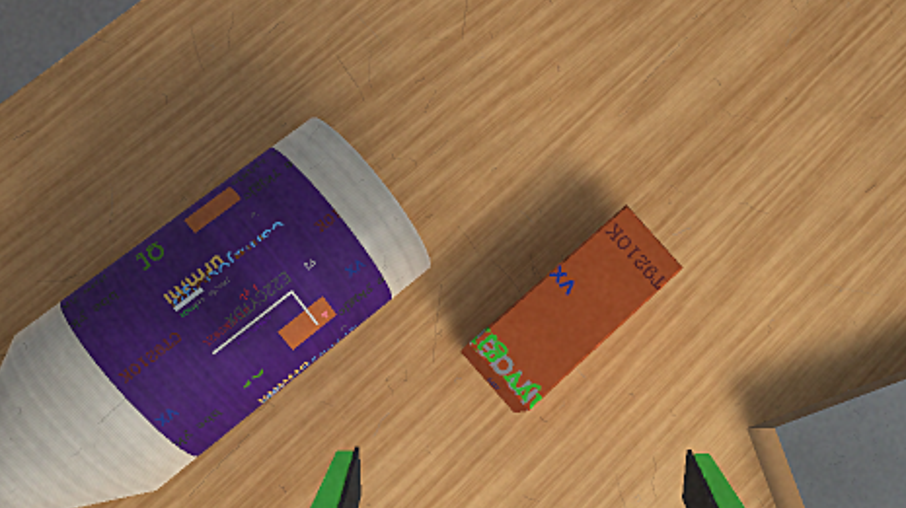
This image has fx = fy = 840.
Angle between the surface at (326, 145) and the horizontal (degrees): 28
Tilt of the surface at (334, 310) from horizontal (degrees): 55
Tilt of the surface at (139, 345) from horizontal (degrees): 1
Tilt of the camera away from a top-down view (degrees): 14
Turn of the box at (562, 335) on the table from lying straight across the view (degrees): 41
